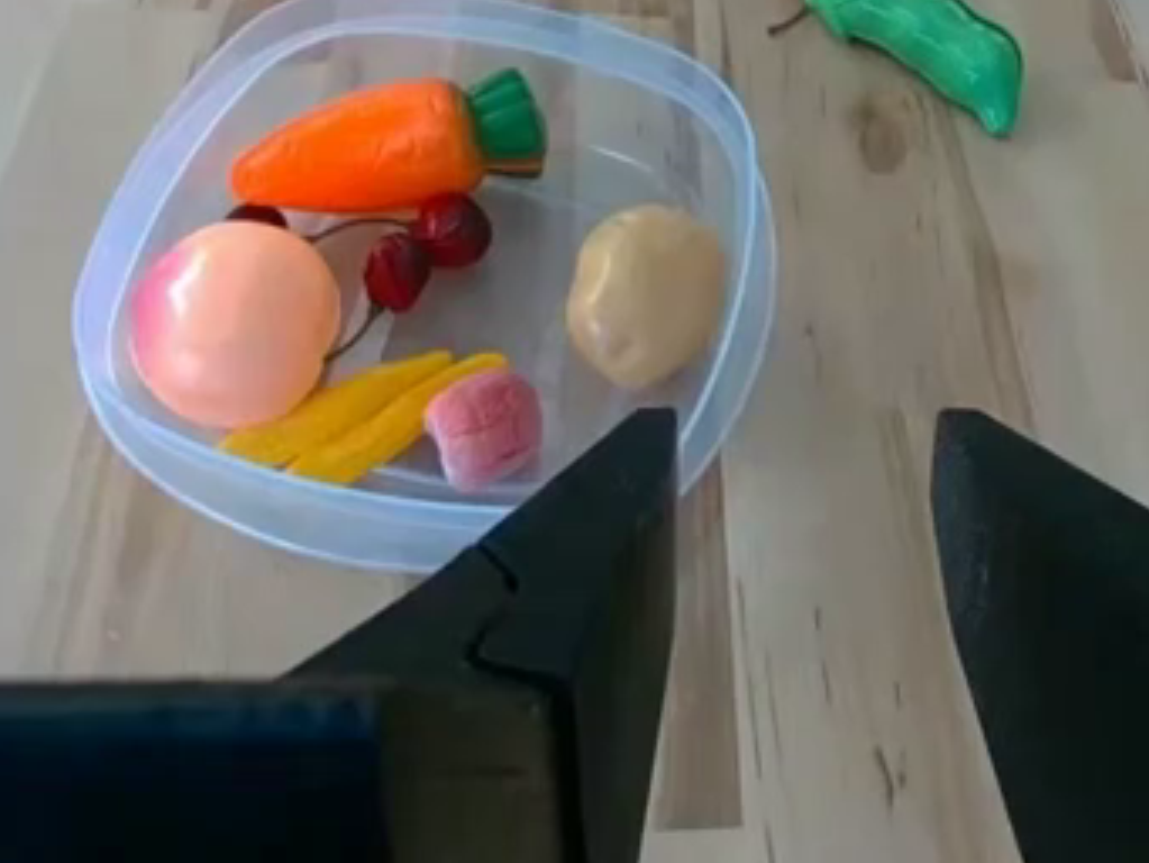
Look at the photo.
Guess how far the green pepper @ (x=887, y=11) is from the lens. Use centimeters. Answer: Maybe 41.3cm.
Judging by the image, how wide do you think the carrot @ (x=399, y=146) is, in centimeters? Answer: I'd estimate 3.6cm.
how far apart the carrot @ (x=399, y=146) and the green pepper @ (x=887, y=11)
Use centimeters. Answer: 19.3cm
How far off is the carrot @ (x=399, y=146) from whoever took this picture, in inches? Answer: 12.5in from the camera.
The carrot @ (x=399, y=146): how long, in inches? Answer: It's about 3.6in long.
